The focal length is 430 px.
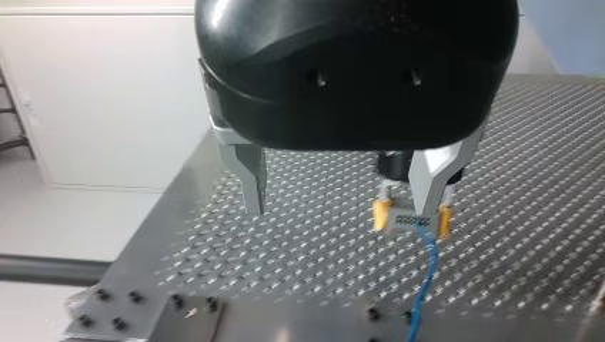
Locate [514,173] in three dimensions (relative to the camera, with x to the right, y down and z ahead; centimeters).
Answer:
(27.2, -1.5, 57.1)

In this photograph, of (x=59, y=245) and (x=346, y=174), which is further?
(x=59, y=245)

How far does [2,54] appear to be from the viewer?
1.492 metres

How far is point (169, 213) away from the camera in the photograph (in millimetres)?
501

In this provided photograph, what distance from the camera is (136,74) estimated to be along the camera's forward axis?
148.3 cm

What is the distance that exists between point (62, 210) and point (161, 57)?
726 millimetres

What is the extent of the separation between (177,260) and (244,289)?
0.082 m

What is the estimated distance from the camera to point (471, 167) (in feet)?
1.920

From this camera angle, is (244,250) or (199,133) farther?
(199,133)

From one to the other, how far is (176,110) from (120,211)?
454mm

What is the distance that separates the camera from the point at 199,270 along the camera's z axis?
42.1 cm

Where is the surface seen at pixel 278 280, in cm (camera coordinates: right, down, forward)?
(-2.7, 9.0, 40.9)

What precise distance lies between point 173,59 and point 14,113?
0.901 m

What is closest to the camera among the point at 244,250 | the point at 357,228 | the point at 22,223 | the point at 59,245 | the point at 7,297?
the point at 244,250

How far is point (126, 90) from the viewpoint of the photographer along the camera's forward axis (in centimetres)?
152.1

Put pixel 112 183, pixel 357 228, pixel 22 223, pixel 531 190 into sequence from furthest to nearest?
pixel 112 183 → pixel 22 223 → pixel 531 190 → pixel 357 228

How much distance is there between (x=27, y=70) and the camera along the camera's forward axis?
1516 mm

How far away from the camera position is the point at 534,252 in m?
0.439

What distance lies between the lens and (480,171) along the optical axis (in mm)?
575

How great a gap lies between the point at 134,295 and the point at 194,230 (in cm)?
10.3

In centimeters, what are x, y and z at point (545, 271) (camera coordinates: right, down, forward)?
(22.8, 8.3, 41.6)

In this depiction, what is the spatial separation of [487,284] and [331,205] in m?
0.188

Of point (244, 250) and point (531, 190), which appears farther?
point (531, 190)
